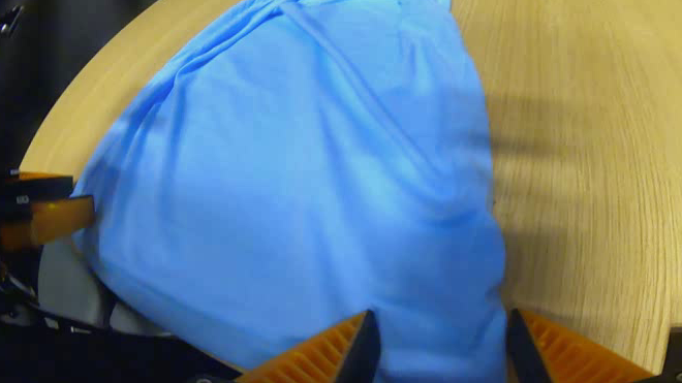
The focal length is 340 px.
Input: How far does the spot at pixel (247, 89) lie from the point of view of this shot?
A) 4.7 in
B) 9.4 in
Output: B
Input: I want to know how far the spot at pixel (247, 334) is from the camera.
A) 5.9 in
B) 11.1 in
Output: A
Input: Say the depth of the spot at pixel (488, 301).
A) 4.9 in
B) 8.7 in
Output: A
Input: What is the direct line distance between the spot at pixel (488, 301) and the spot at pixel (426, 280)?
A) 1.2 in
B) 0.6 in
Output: A
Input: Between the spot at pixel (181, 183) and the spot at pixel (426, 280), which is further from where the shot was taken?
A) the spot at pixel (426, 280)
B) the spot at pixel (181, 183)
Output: B
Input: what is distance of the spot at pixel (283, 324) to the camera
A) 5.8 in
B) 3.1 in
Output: A
